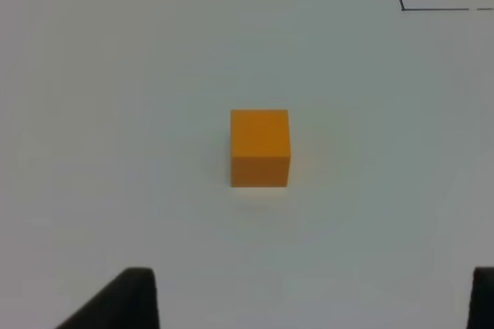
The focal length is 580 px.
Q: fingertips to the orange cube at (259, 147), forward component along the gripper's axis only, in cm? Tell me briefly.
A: Around 24.9 centimeters to go.
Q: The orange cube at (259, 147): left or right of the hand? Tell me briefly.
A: Left for the orange cube at (259, 147).
